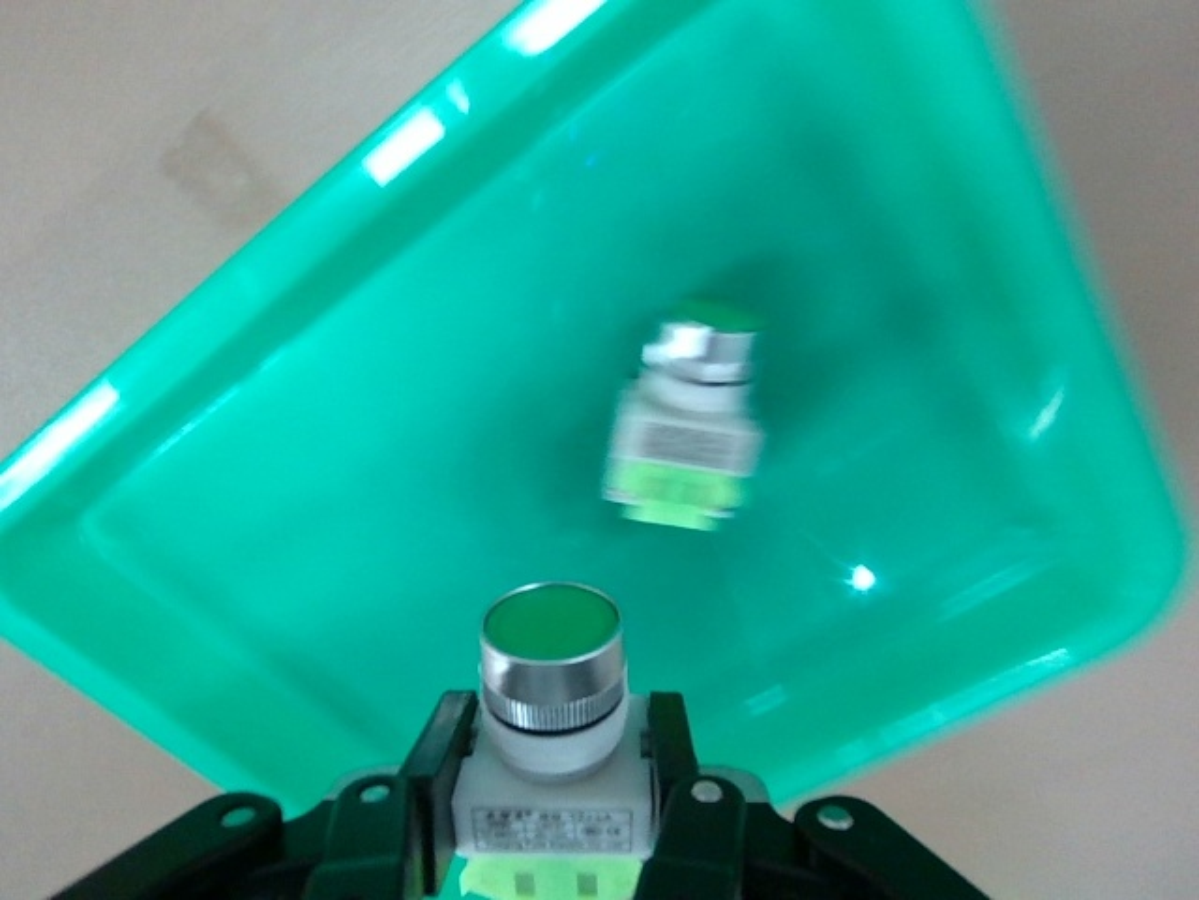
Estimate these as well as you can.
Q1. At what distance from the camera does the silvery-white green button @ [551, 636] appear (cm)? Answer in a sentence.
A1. The camera is separated from the silvery-white green button @ [551, 636] by 13.3 centimeters.

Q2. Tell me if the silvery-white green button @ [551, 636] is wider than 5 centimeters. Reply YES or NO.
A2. NO

